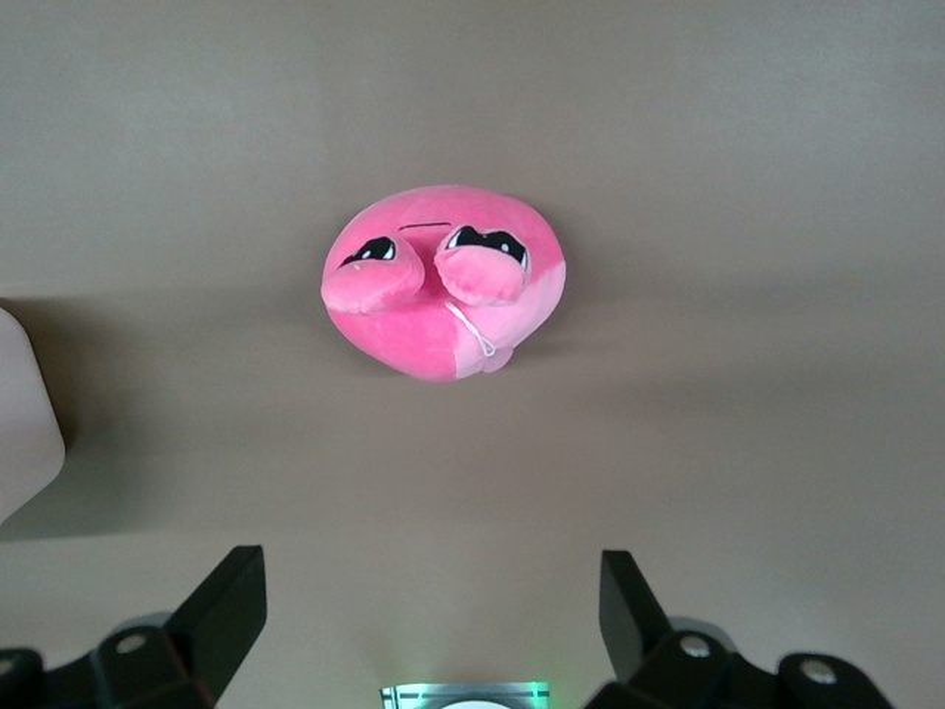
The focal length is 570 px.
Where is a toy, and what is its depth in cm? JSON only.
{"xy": [443, 297], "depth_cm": 35.7}
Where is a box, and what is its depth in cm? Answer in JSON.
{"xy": [22, 405], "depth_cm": 51.2}
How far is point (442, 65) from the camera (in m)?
0.46
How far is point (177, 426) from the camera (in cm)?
56.7
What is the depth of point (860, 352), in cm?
52.3
